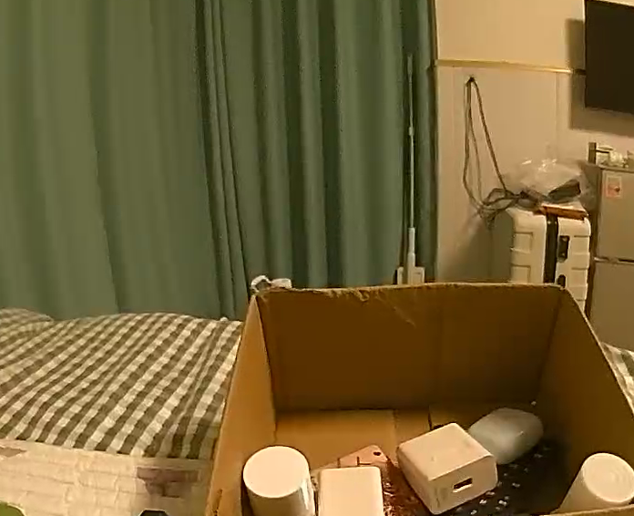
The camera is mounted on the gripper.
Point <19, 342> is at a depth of 0.580 m.
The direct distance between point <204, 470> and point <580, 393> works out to 0.261 m.
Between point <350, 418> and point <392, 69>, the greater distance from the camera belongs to point <392, 69>.
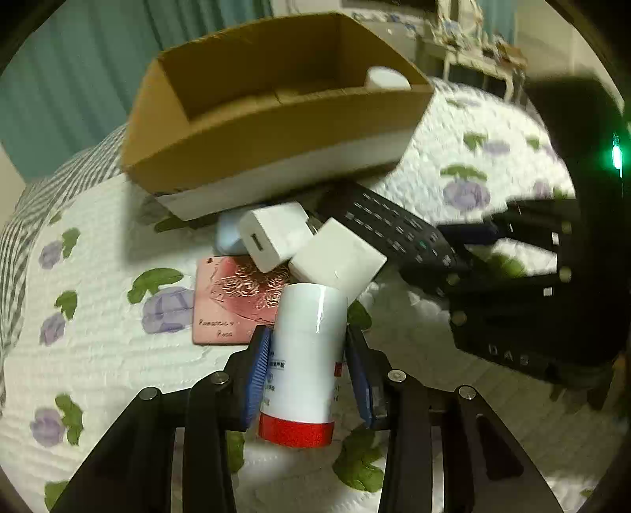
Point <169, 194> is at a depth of 0.144 m.
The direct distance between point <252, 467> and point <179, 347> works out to 0.093 m.
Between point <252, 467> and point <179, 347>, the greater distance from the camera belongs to point <179, 347>.
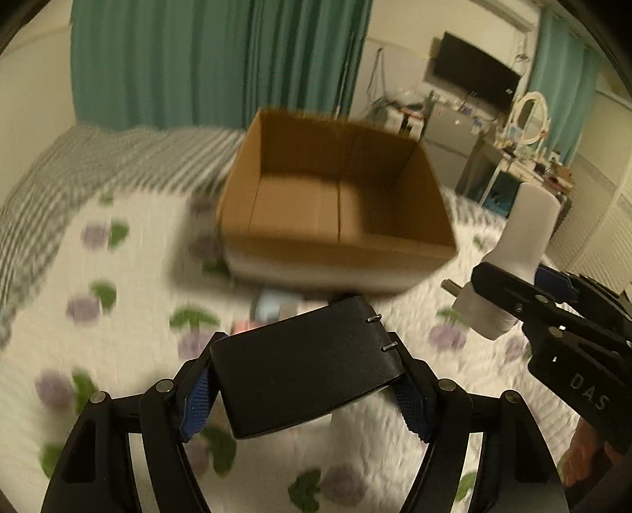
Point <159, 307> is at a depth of 0.215 m.
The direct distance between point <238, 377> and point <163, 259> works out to 0.227 m.
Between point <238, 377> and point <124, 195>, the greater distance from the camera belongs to point <124, 195>.
